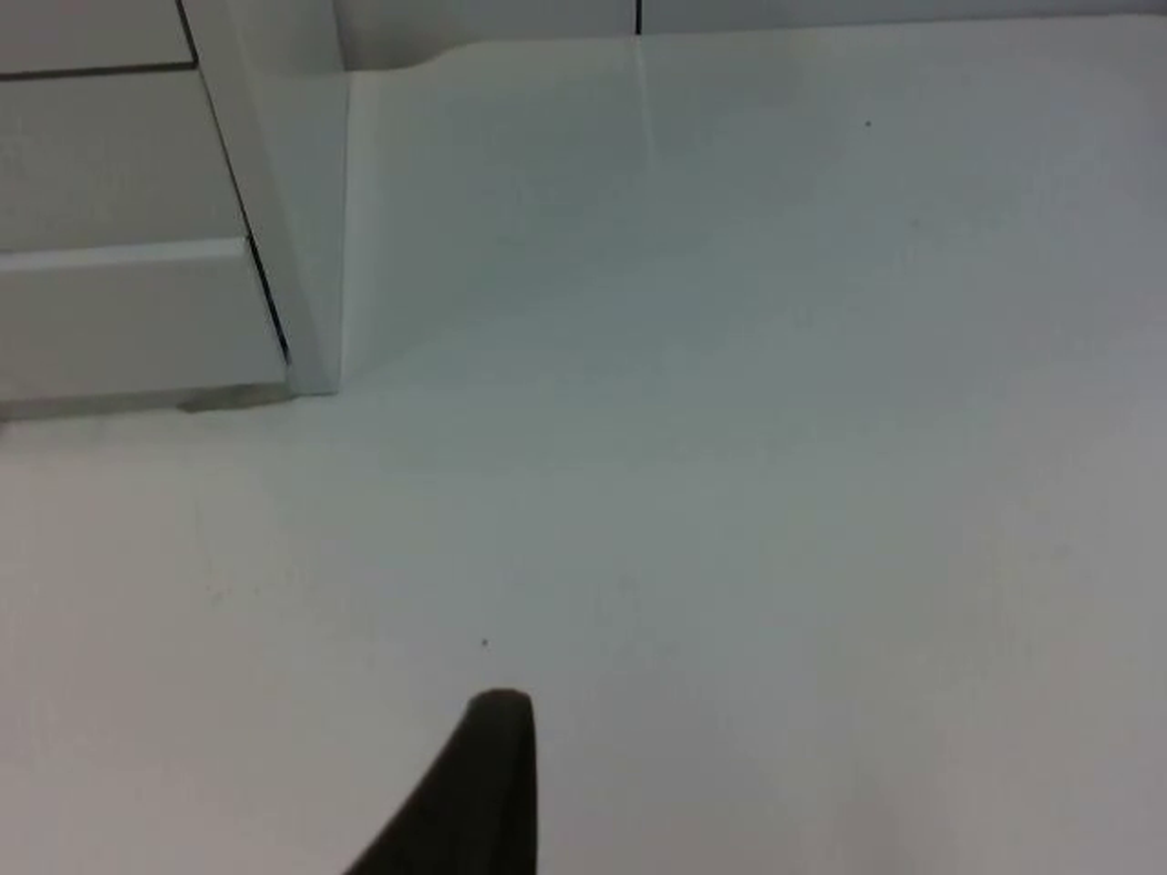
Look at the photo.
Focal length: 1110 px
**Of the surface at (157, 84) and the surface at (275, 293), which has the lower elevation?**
the surface at (275, 293)

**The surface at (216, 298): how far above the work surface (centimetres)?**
approximately 7.2 cm

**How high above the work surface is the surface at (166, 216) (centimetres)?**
approximately 10.9 cm

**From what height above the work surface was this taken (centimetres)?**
approximately 38.1 cm

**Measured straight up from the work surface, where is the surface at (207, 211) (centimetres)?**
approximately 11.0 cm

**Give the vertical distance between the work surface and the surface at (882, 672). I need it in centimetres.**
approximately 0.0 cm

